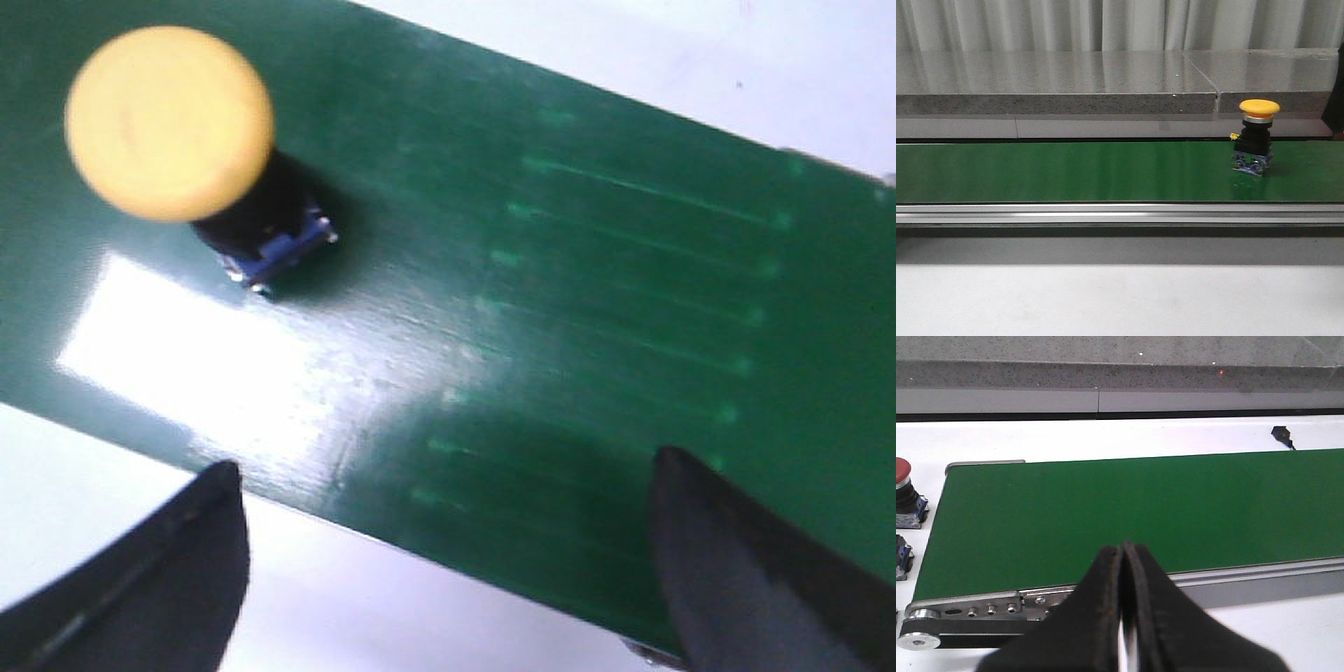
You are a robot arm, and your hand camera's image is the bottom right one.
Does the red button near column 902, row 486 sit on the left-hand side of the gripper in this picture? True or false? True
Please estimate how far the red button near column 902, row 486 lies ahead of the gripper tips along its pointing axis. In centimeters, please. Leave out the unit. 23.0
